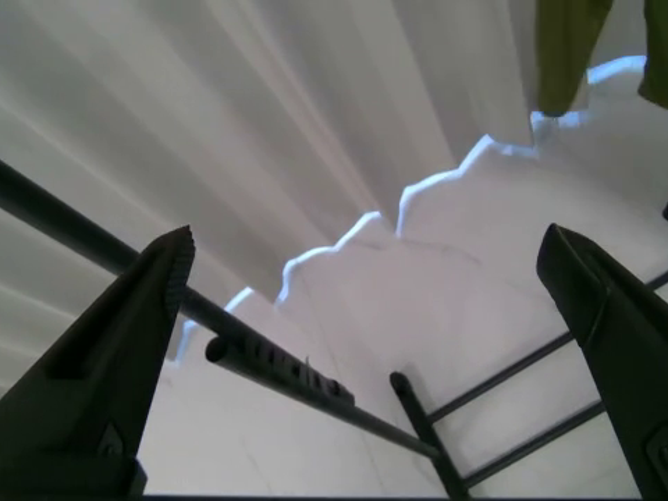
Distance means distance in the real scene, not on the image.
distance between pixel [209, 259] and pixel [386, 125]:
58 cm
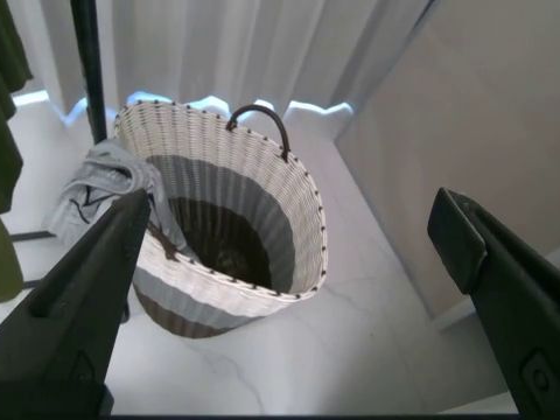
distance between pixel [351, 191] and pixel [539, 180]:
65 cm
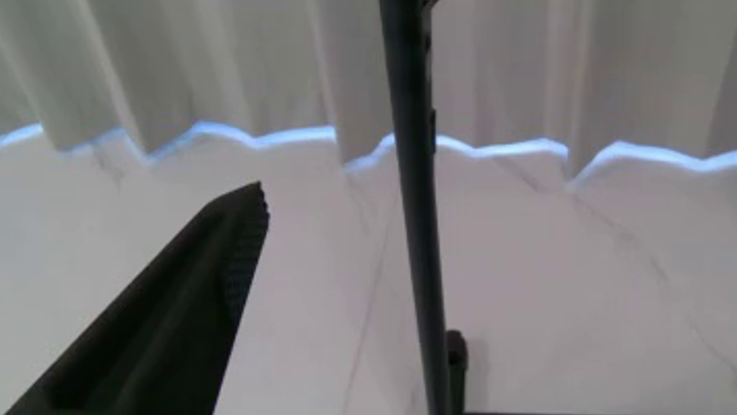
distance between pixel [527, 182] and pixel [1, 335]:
88 cm
